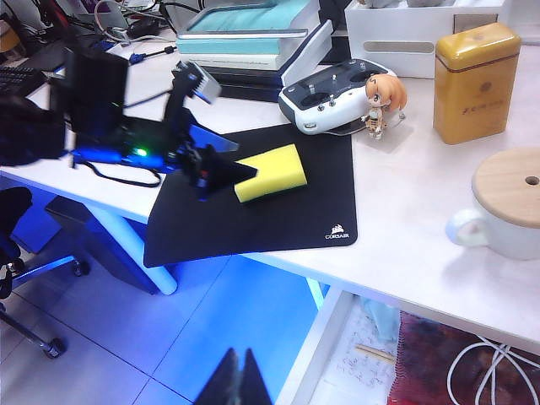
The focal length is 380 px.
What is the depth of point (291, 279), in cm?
133.6
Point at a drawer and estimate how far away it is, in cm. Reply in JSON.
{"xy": [325, 337], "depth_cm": 51.9}
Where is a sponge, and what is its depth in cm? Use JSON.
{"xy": [278, 164], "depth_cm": 55.1}
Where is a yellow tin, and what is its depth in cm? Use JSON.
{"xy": [477, 58], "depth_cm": 45.2}
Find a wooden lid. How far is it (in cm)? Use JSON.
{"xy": [507, 177], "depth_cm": 37.9}
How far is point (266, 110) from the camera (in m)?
0.724
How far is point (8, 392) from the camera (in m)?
1.330
